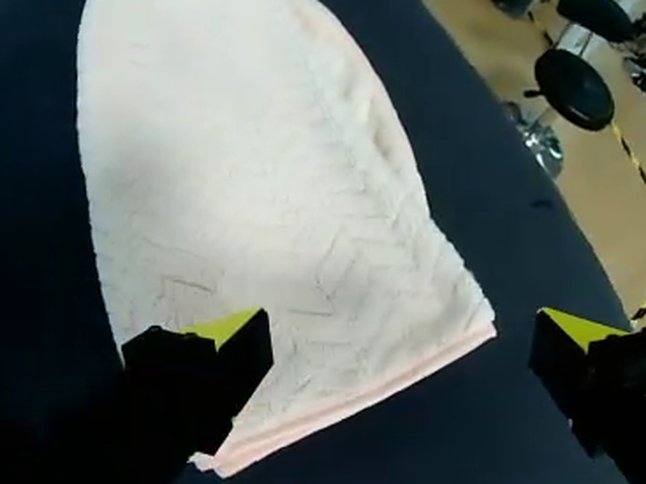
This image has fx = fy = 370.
If I'm looking through this camera, how far away is the point at column 183, row 171 in millimetres? Digits only.
218
If I'm looking through this camera, how far away is the point at column 521, row 118 in millimetres? Digits only.
1110
If I'm looking through this camera, how far away is the point at column 259, row 97 in millimetres? Digits only.
238
If I'm looking through this camera, how far away is the point at column 456, row 25 in millimetres? Digits only.
1269
If I'm looking through this camera, how far away is the point at column 375, row 180 in millimetres? Digits only.
228
If I'm looking through this camera, how far away is the point at column 289, row 189 in millimetres? Digits only.
222
Let me know the depth of the point at column 611, row 298. I need it in millimetres. Digits only.
225
What's the 3D distance the point at column 521, row 118 to the point at column 289, row 189 in millimetres? Digits only.
1203
